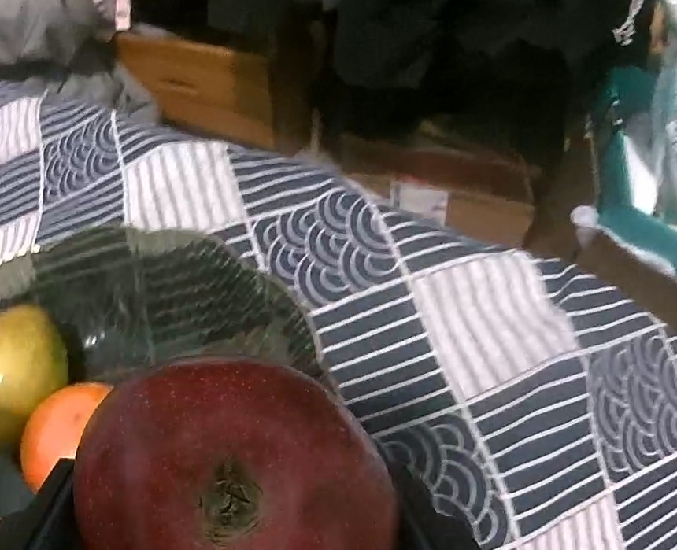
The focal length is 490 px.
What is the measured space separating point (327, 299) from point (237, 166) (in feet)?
0.37

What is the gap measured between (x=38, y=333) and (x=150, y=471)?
0.596 ft

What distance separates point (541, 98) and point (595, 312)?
0.36 metres

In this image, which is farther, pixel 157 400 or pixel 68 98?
pixel 68 98

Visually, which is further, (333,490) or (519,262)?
(519,262)

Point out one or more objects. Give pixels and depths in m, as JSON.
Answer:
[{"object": "red apple", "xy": [236, 514], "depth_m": 0.071}]

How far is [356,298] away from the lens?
0.845 ft

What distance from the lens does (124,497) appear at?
71 millimetres

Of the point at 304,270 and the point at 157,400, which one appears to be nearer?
the point at 157,400

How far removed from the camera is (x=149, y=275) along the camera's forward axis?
0.859 feet

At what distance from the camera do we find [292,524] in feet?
0.23

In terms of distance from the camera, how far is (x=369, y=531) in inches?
3.12

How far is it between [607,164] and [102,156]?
443 mm

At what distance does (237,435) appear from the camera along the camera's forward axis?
0.08 m

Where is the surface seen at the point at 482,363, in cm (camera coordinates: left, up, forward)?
(-7.3, -4.2, 23.5)

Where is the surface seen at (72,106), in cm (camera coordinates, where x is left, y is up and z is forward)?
(21.5, 15.2, 35.2)

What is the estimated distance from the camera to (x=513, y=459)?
0.20m

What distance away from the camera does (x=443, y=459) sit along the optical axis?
0.681ft
